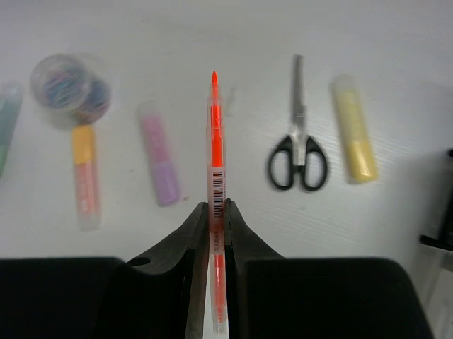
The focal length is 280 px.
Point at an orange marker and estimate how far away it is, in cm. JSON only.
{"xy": [214, 130], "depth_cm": 14.4}
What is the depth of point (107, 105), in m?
0.323
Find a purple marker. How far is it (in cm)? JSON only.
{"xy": [165, 185], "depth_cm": 30.1}
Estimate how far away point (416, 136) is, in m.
0.308
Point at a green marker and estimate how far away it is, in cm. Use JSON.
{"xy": [11, 90], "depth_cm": 32.9}
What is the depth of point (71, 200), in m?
0.317
